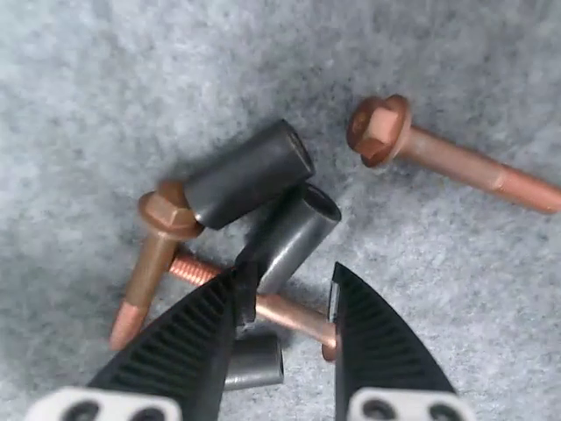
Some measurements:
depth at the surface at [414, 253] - 14cm
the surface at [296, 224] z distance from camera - 12cm
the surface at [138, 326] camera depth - 15cm
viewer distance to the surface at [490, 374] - 18cm
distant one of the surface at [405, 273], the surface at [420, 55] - The surface at [405, 273]
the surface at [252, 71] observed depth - 11cm
